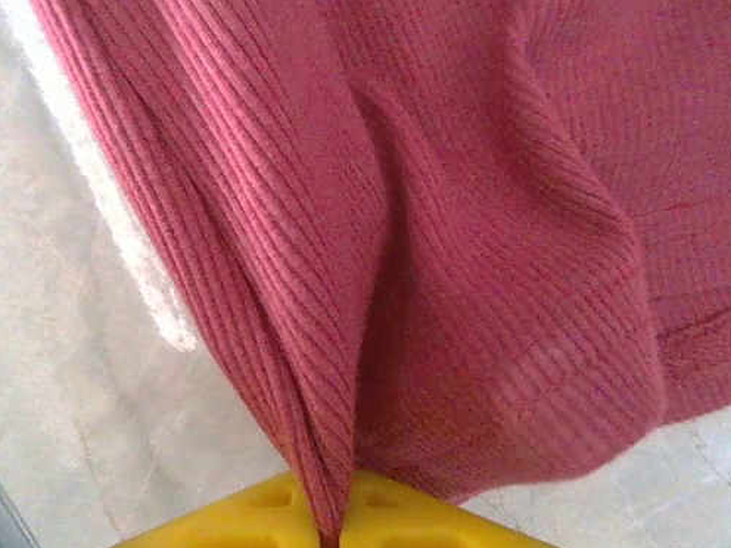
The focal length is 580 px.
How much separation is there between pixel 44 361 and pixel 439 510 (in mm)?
81

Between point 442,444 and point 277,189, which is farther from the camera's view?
point 442,444

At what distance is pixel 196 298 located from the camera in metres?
0.072

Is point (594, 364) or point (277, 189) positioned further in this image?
point (594, 364)

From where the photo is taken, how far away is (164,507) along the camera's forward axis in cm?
11.8

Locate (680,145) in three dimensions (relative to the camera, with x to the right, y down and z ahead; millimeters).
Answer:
(55, -22, 105)

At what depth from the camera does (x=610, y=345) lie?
0.092m

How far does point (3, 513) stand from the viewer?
117mm

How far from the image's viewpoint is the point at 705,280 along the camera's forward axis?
0.110 metres

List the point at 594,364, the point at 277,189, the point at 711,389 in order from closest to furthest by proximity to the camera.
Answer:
the point at 277,189, the point at 594,364, the point at 711,389

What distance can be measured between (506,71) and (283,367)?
0.061 metres

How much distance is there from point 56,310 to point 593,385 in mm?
96

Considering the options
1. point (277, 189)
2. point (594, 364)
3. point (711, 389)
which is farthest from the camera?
point (711, 389)

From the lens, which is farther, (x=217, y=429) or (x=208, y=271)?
(x=217, y=429)

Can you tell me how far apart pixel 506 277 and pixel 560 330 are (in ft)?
0.038

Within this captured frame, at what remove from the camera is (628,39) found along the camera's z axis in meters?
0.101

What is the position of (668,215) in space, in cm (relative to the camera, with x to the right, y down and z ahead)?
(5.4, -1.0, 10.8)

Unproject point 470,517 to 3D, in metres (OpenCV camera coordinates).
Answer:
(0.013, 0.031, 0.074)

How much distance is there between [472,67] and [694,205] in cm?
4.8

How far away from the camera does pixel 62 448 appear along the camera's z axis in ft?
0.373

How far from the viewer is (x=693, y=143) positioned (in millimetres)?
105

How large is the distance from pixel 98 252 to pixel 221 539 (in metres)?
0.060

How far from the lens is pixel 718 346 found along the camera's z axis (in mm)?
113
